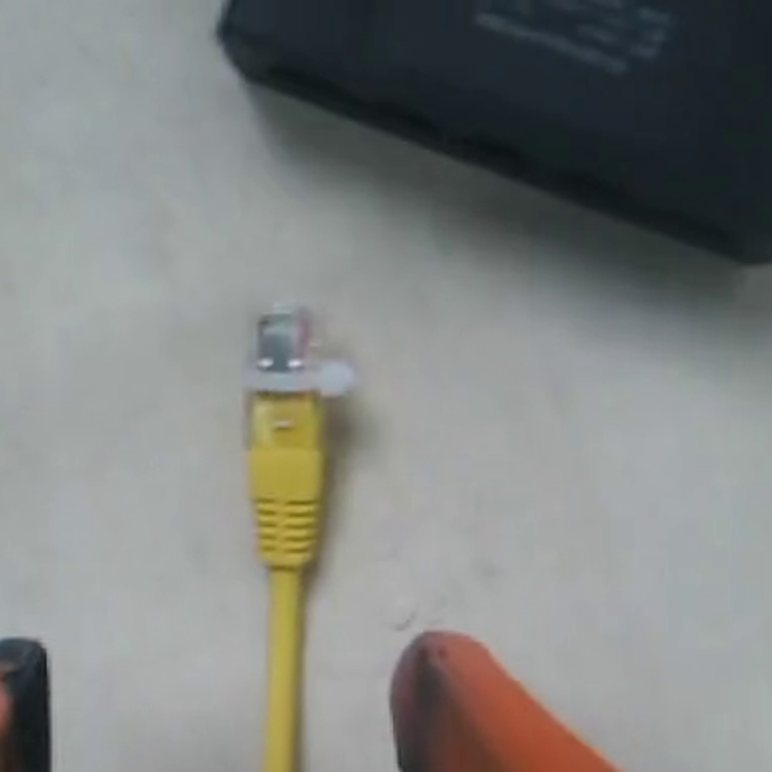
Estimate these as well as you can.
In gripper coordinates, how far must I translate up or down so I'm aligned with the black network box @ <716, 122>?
2.6 in up
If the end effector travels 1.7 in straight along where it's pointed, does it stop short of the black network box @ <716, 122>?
No
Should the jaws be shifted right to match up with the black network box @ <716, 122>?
Yes
